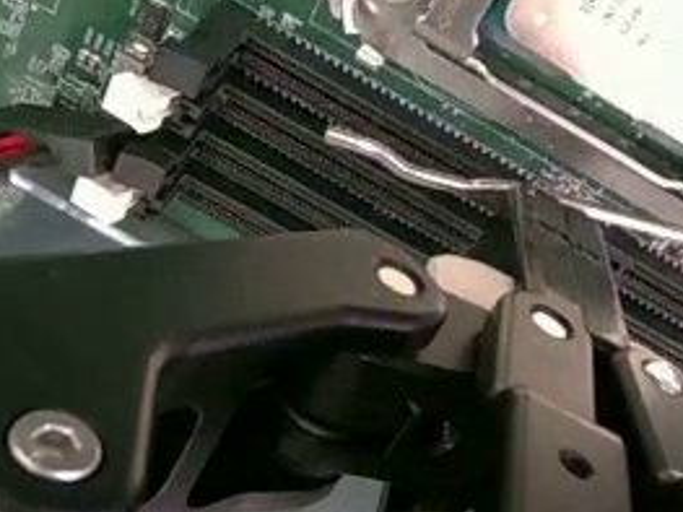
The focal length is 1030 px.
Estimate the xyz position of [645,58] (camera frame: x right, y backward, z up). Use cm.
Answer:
(4.2, -14.0, 2.7)

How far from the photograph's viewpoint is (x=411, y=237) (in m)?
0.176

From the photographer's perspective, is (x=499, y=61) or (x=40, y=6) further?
(x=40, y=6)

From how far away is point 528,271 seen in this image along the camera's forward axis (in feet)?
0.437

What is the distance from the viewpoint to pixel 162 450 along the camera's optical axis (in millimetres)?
98

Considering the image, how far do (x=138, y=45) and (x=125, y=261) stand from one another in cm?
8.4

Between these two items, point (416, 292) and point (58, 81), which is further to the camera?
point (58, 81)

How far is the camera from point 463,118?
163 mm

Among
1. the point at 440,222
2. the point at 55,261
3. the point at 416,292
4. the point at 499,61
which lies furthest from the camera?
the point at 440,222

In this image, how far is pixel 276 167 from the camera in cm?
17.4

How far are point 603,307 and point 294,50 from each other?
0.063m

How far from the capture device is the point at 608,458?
0.308ft

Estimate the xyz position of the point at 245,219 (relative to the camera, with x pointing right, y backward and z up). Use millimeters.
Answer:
(-16, -181, 6)

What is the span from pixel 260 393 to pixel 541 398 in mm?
30

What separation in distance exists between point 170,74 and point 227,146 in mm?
24

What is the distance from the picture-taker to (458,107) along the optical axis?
0.162 metres

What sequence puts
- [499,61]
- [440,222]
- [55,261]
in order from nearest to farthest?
[55,261] < [499,61] < [440,222]

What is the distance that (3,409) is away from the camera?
0.248ft

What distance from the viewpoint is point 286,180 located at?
174 mm

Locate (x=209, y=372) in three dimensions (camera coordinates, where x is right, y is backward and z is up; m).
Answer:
(-0.012, -0.094, -0.011)

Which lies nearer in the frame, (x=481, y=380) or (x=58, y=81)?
(x=481, y=380)

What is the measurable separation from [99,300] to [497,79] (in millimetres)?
79
